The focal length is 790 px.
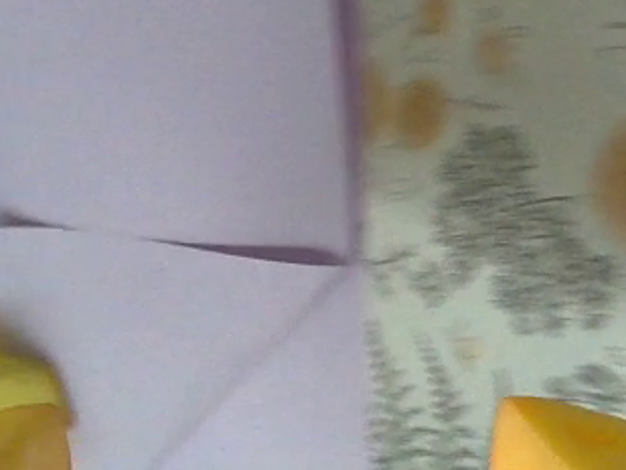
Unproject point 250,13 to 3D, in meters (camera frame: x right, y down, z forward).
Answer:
(-0.011, -0.038, 0.131)

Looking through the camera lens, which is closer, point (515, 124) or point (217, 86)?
point (217, 86)

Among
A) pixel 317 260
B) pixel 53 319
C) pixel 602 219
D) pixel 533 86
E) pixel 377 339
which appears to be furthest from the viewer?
pixel 377 339

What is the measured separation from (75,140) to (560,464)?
0.113 meters

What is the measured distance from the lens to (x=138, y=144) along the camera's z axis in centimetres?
14.8

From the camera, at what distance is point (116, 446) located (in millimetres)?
174

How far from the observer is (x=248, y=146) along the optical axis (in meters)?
0.137

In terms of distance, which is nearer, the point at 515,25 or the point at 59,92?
the point at 59,92

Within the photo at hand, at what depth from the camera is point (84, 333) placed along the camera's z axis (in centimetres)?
16.9

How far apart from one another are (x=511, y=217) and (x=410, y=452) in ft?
0.339

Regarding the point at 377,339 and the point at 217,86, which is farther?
the point at 377,339

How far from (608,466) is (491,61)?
8.59 inches

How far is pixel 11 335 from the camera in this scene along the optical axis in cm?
18.2

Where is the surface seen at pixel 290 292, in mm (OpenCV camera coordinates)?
(-4, 10, 140)

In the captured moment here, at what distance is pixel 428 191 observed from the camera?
30.5 centimetres

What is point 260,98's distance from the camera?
0.134 m

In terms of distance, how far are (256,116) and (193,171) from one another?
0.017 meters

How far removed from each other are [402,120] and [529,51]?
6.9 cm

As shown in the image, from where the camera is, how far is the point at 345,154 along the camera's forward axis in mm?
129

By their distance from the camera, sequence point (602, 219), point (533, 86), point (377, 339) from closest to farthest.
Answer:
point (602, 219) < point (533, 86) < point (377, 339)

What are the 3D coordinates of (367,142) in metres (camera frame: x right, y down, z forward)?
(0.023, -0.040, 0.340)

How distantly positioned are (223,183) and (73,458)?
8.2cm

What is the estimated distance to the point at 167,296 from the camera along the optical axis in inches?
6.06
